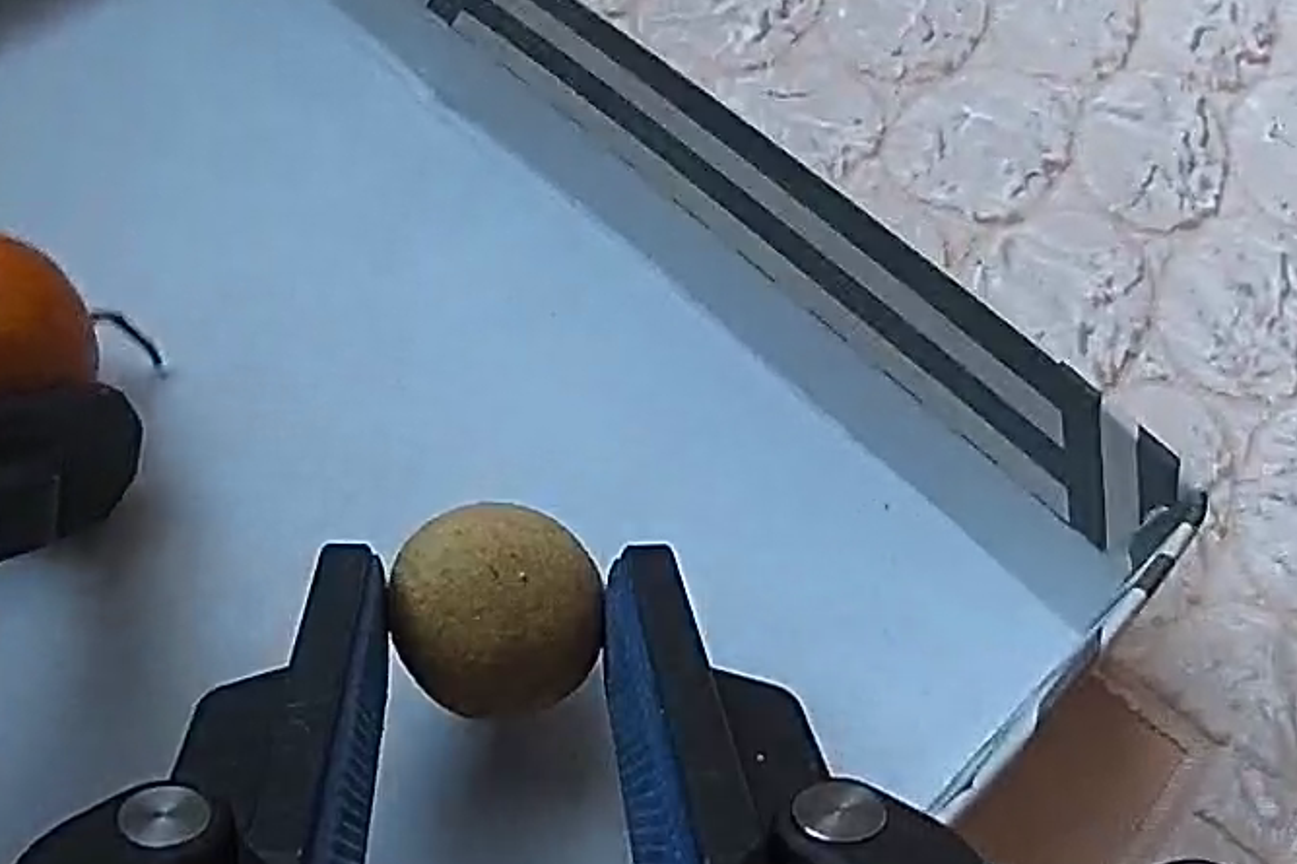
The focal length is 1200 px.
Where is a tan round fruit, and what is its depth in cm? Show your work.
Location: (490, 591)
Opposite edges: (495, 503), (495, 717)
Span in the image = 717 - 503 = 214 px
Physical span ≈ 2.2 cm
Depth = focal length * physical span / span in the image = 1200 * 2.2 / 214 = 12.3 cm
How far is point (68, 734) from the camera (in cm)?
13.8
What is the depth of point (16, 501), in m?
0.12
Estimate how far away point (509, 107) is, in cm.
18.7
